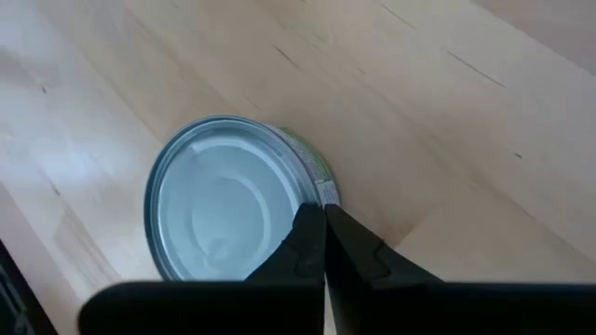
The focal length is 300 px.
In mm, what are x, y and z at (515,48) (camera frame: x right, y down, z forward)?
(76, -42, 105)

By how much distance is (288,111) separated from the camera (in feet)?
0.464

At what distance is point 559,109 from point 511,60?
23mm

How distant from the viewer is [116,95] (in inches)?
7.26

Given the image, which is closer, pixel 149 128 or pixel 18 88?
pixel 149 128

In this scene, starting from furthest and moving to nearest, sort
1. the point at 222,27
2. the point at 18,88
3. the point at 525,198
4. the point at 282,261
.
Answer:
the point at 18,88, the point at 222,27, the point at 525,198, the point at 282,261

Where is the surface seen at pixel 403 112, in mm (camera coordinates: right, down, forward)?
(42, -23, 122)

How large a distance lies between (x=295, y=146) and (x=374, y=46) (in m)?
0.052

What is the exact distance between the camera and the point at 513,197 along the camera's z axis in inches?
4.33

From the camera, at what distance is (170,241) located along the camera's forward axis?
14.1cm

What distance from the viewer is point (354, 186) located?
133mm

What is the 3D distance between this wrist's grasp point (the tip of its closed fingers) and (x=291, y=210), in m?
0.017

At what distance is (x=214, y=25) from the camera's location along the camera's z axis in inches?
5.99

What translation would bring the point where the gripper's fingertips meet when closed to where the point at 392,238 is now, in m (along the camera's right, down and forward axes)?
(0.029, 0.011, 0.019)

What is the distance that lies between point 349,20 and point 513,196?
9.4cm

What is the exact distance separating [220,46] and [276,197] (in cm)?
8.5

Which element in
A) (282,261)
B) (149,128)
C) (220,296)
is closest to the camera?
(220,296)

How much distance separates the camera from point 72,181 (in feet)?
0.689

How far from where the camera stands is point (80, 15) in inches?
7.49

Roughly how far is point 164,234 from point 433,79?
0.135 m

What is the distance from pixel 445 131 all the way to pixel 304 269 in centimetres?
8.6

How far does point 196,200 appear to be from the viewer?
0.446ft

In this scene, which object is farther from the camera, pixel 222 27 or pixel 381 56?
pixel 222 27

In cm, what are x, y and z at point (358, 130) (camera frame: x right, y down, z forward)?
(2.5, -1.6, 13.0)

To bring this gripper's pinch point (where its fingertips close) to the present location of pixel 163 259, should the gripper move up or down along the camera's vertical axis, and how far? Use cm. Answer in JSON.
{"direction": "down", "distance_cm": 2.4}

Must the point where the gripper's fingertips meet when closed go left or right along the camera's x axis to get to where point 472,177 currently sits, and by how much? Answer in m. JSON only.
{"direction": "right", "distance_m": 0.056}

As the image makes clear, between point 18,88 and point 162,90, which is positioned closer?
point 162,90
